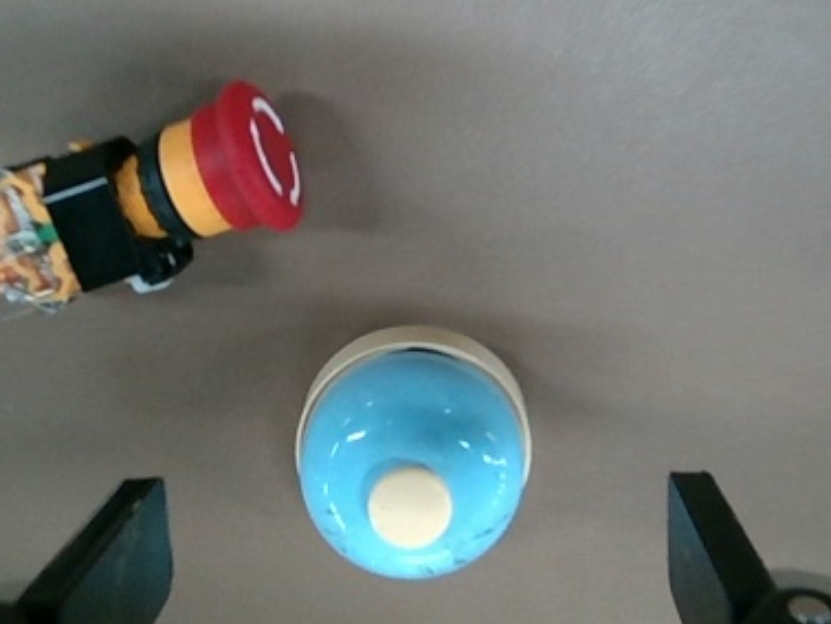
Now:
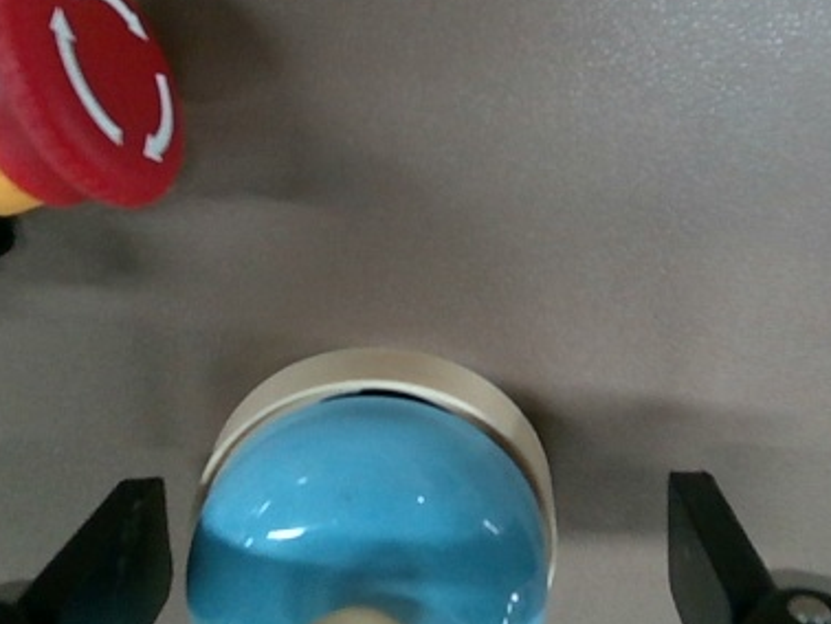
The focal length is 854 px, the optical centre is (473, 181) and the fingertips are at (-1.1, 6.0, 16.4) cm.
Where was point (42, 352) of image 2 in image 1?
[202, 327]
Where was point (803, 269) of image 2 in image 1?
[684, 276]
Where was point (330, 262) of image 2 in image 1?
[388, 269]
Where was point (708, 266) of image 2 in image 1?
[624, 274]
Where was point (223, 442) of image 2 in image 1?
[321, 381]
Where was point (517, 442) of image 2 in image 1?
[504, 382]
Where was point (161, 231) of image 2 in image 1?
[282, 250]
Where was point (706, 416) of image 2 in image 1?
[624, 371]
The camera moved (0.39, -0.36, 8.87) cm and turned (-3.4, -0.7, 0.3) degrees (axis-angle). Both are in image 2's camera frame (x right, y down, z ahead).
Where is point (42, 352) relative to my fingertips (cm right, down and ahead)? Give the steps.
Match in image 1: (202, 327)
Lens distortion: small
Corrected for the turn = (202, 327) rotated by (3.4, 0.7, -0.3) degrees = (216, 276)
Parallax in x = 216 - 42 = 174 px
Pixels from centre = 216 - 473 = -257 px
Depth = (focal length * move right - pixels from centre * move ahead) / parallax = (854 * 0.39 - (-257) * 8.87) / 174 = (333.06 - (-2279.59)) / 174 = 2612.65 / 174 = 15.0 cm
Right of the camera = (x - centre x) * depth / focal length = (42 - 473) * 15.0 / 854 = -7.6 cm
Down from the camera = (y - centre y) * depth / focal length = (352 - 181) * 15.0 / 854 = 3.0 cm
From the fingertips = (right, down, depth) - fingertips = (-7.6, 3.0, 15.0) - (-1.1, 6.0, 16.4) = (-6.5, -3.0, -1.4) cm
Between the fingers? no
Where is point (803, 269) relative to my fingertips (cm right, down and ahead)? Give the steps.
Match in image 1: (684, 276)
Lens distortion: small
Corrected for the turn = (684, 276) rotated by (3.4, 0.7, -0.3) degrees = (694, 224)
Parallax in x = 694 - 803 = -109 px
Pixels from centre = 694 - 473 = 221 px
Depth = (focal length * move right - pixels from centre * move ahead) / parallax = (854 * 0.39 - 221 * 8.87) / (-109) = (333.06 - 1960.27) / (-109) = -1627.21 / (-109) = 14.9 cm
Right of the camera = (x - centre x) * depth / focal length = (803 - 473) * 14.9 / 854 = 5.8 cm
Down from the camera = (y - centre y) * depth / focal length = (269 - 181) * 14.9 / 854 = 1.5 cm
From the fingertips = (right, down, depth) - fingertips = (5.8, 1.5, 14.9) - (-1.1, 6.0, 16.4) = (6.9, -4.5, -1.5) cm
Between the fingers? no
